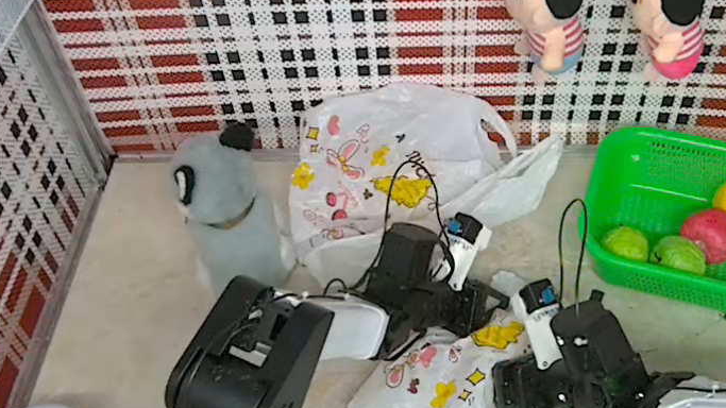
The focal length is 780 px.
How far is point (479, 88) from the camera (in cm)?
121.8
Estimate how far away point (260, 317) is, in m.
0.664
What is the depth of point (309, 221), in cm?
112.9
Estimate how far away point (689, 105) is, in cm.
123.4
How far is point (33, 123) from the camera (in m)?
1.101
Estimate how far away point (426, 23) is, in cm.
110.9
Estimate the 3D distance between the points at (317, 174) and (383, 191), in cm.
10.0
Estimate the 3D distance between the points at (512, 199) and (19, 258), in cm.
67.5
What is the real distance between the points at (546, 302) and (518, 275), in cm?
23.1
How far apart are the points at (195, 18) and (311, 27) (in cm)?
16.1
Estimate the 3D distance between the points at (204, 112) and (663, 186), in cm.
72.1
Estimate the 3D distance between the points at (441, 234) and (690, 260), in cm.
33.1
